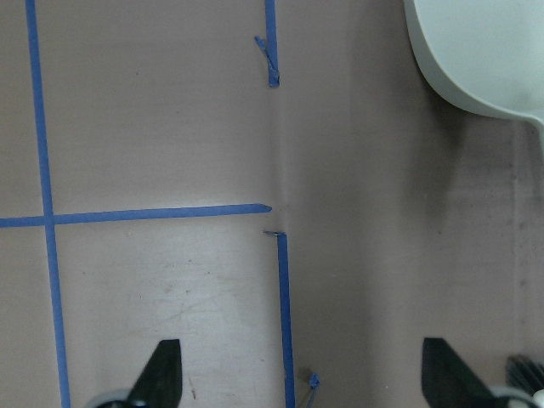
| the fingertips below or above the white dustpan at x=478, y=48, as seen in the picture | below |
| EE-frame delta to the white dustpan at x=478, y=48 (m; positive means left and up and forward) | -0.19, 0.19, 0.26 |
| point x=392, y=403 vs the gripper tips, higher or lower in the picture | lower |
